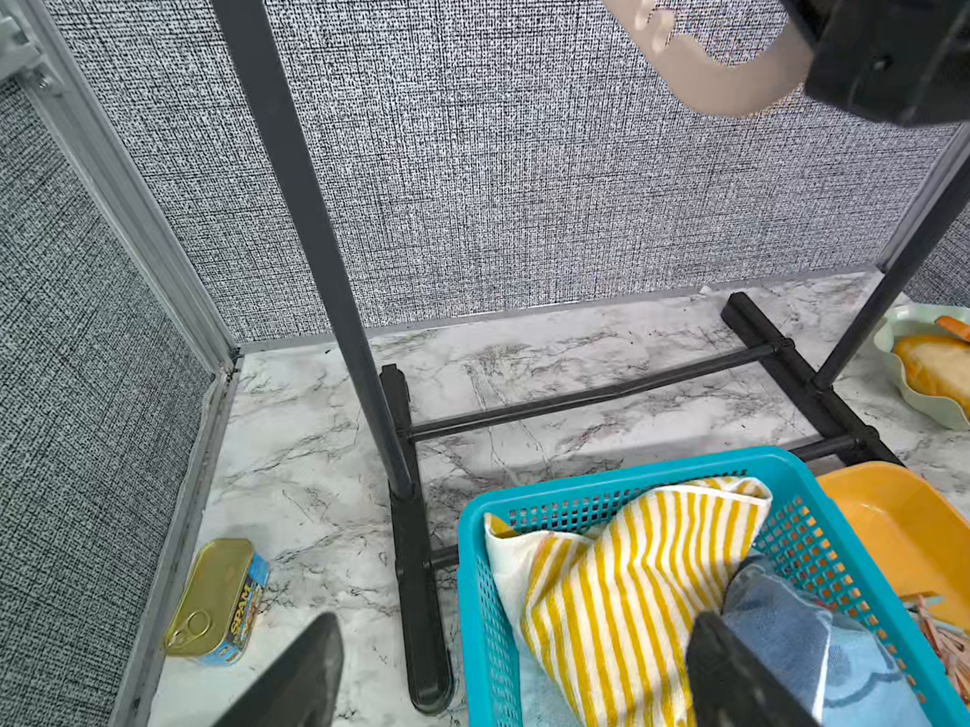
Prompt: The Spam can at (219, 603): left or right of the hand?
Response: Left.

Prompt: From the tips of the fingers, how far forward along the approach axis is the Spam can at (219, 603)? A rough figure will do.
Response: Approx. 22 cm.

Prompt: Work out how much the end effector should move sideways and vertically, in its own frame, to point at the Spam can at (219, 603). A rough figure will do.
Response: Left by 26 cm; down by 27 cm.

